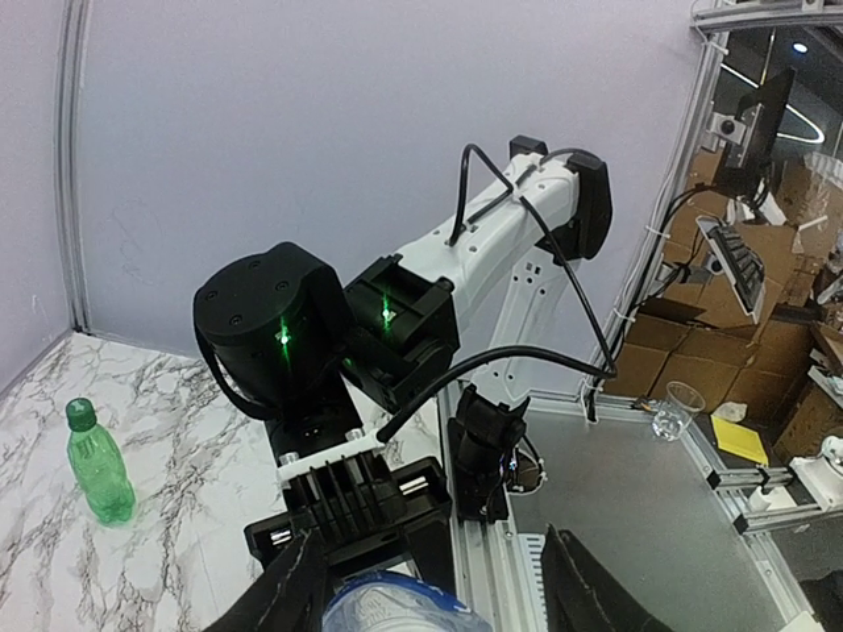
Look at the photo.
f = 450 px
Increasing the gripper's distance from the green cap at x=81, y=408 requires a lateral move to the right.
Direction to move the gripper sideways, away from the green bottle at x=95, y=457: right.
